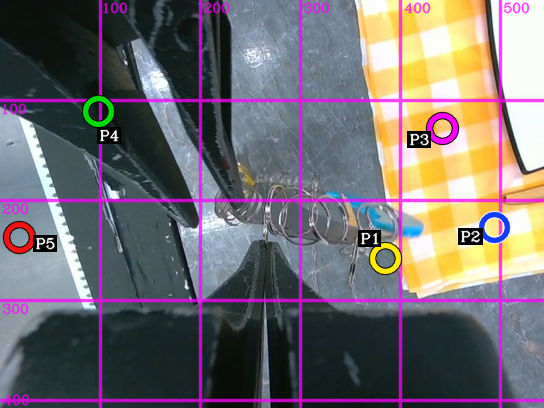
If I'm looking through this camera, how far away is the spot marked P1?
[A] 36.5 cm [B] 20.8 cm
[A] 36.5 cm
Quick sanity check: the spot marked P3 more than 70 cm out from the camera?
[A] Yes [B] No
[B] No
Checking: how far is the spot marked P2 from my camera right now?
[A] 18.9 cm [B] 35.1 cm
[B] 35.1 cm
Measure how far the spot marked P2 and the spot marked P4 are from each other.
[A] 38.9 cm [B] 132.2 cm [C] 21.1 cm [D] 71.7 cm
[A] 38.9 cm
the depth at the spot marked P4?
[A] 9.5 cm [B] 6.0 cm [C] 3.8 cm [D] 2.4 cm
[A] 9.5 cm
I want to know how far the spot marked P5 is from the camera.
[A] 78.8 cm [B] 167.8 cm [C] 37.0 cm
[C] 37.0 cm
